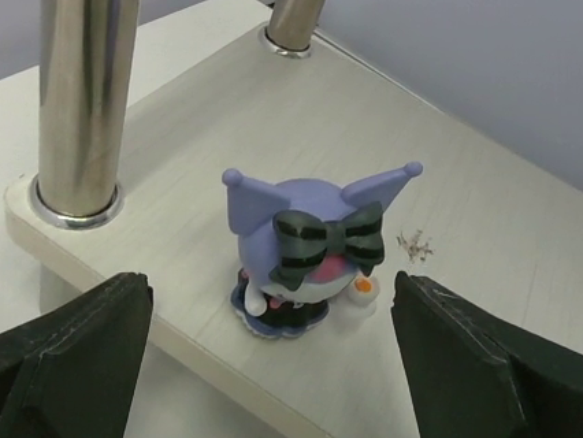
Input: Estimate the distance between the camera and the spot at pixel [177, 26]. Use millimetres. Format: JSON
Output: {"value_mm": 390}
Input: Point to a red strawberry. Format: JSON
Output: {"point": null}
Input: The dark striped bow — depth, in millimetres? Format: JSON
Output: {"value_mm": 135}
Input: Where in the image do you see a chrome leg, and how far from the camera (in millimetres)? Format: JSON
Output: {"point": [88, 44], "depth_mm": 133}
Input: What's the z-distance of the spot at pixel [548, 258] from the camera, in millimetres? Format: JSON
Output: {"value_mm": 246}
